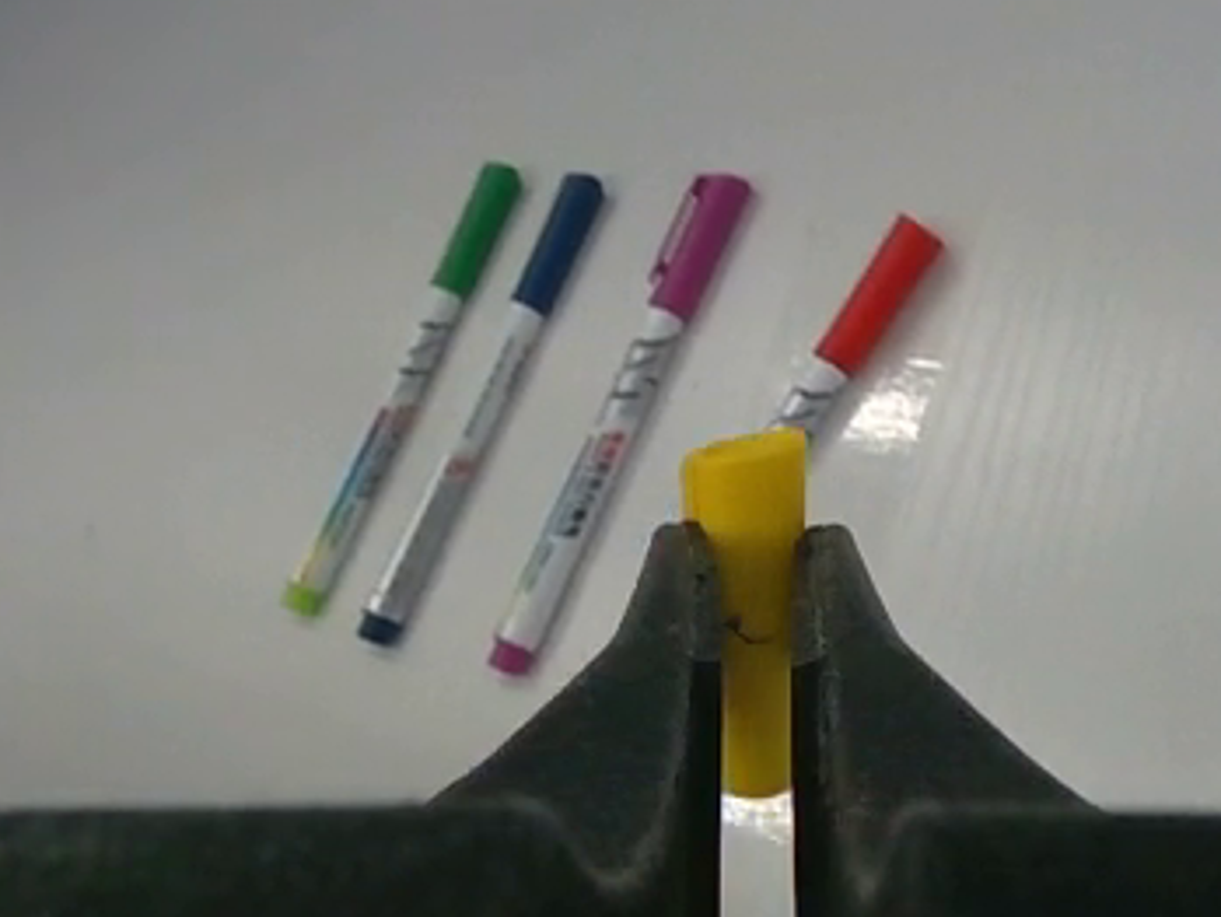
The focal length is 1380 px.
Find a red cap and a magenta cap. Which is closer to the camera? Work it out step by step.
Red cap: at (907, 253), depth ≈ 32.4 cm
Magenta cap: at (715, 201), depth ≈ 36.0 cm
Compare the depths: 32.4 < 36.0
Answer: red cap
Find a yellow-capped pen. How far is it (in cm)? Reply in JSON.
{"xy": [743, 481], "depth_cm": 13.8}
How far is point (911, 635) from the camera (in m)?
0.296
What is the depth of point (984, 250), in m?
0.324
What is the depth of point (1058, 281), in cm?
31.2
